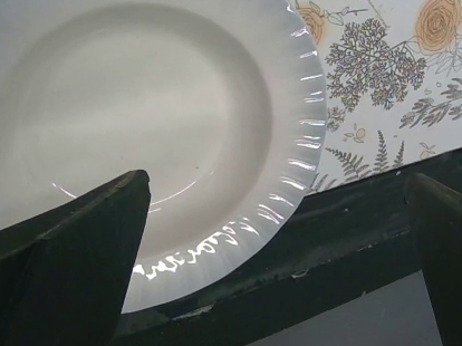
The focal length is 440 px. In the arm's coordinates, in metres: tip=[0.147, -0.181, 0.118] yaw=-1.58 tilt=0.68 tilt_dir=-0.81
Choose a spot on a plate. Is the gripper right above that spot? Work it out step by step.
Plate: pixel (102, 53)
Where the gripper would land: (187, 98)
Error right in the image ≈ -0.037 m
Error up in the image ≈ 0.029 m
Image right, in the arm's axes = (cos(yaw), sin(yaw)) = (cos(-1.58), sin(-1.58)) = (-0.009, -1.000)
Image up, in the arm's axes = (-sin(yaw), cos(yaw)) = (1.000, -0.009)
Move = error right * image right + error up * image up = -0.037 * (-0.009, -1.000) + 0.029 * (1.000, -0.009) = (0.029, 0.037) m
New position = tip + move = (0.147, -0.181) + (0.029, 0.037) = (0.176, -0.144) m
Distance to move = sqrt(0.029^2 + 0.037^2) = 0.047 m
Lined up (within 0.02 m)? 0.047 >= 0.02, so no
